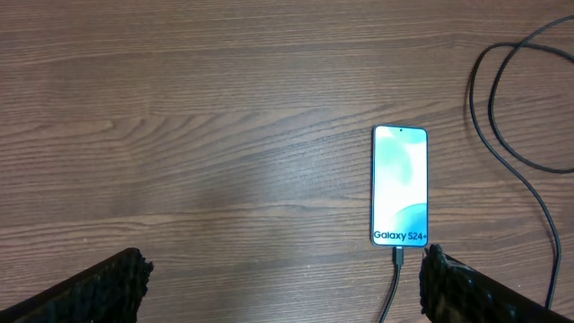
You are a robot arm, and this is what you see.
[request] Relative to my fingertips, how far to the side is the phone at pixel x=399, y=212?
A: left by 5.7 inches
B: right by 5.7 inches
[reply] B
[request] How much reach is still needed along the approach axis to get level with the phone?
A: 2.1 inches
B: 4.4 inches
C: 9.5 inches
D: 1.0 inches
[reply] C
